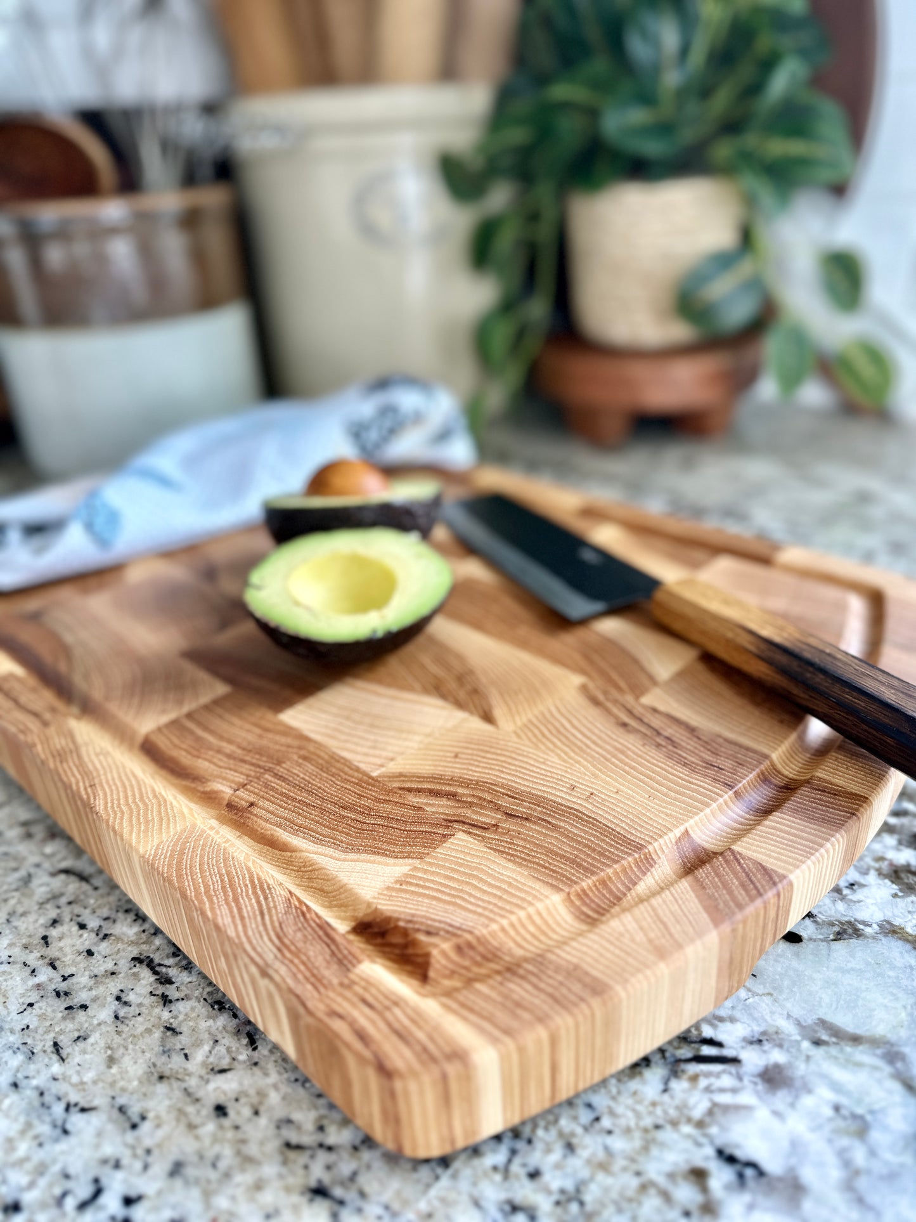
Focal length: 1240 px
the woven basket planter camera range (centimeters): 85.1
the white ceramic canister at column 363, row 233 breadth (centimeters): 20.7
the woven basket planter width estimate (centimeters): 13.3
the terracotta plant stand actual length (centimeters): 15.4
